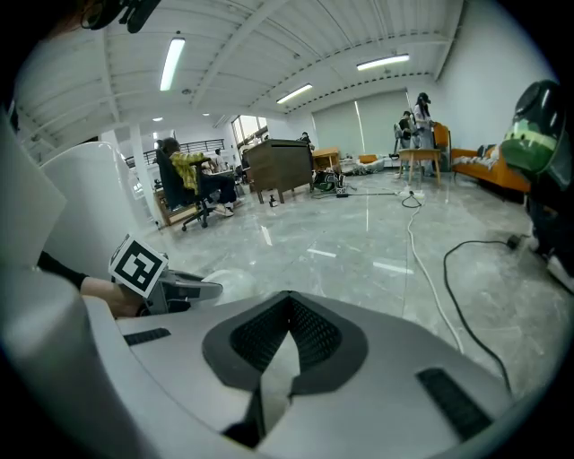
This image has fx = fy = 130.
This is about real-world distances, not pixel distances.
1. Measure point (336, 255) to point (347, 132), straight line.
17.2 feet
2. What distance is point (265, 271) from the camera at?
1.7 feet
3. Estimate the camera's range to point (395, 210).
2.5 feet
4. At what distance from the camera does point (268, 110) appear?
13.7 feet
